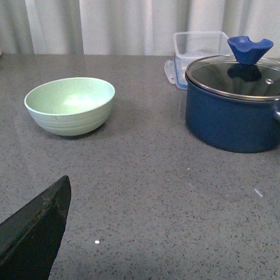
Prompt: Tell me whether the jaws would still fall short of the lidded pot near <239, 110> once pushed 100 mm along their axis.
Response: yep

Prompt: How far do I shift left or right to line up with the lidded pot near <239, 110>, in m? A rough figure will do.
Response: For the lidded pot near <239, 110>: 0.10 m right.

